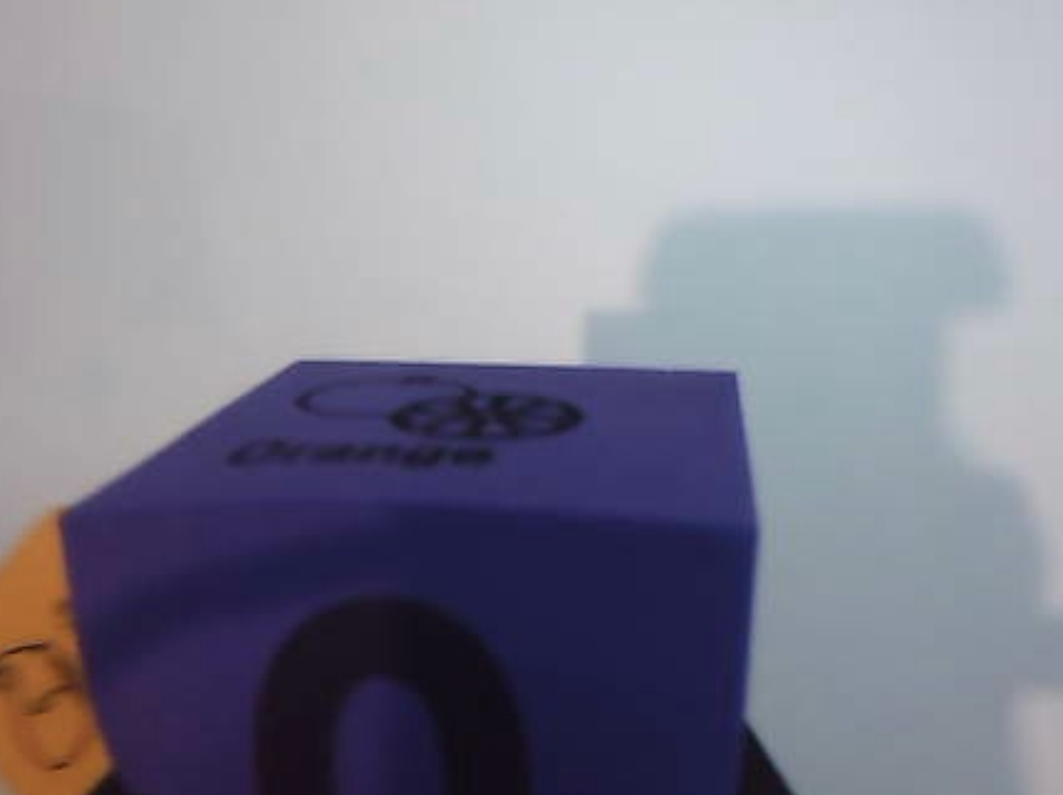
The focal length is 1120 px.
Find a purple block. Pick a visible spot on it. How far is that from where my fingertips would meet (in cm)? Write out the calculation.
Where the fingertips would meet: at (466, 712), depth ≈ 9.6 cm
Purple block: at (417, 612), depth ≈ 7.0 cm
Ahead = object depth - fingertip depth = 7.0 - 9.6 = -2.6 cm
Right of the fingertips ≈ -0.1 cm
Down from the fingertips ≈ -1.6 cm
Total distance = √(ahead² + right² + down²) = √((-2.6)² + (-0.1)² + (-1.6)²) = 3.1 cm
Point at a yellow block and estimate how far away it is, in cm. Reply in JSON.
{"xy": [3, 672], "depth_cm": 24.5}
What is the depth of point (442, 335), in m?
0.295
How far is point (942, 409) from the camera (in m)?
0.271
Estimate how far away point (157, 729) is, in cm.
7.5
